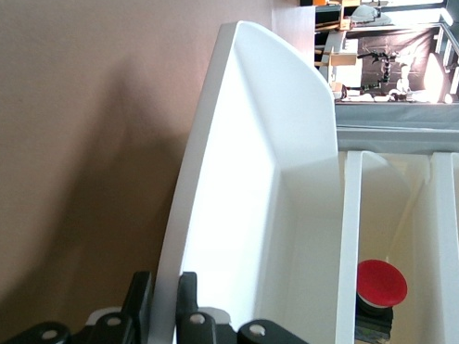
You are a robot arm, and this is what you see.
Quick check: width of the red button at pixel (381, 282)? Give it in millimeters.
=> about 35 millimeters
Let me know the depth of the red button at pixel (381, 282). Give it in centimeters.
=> about 27.0 centimeters
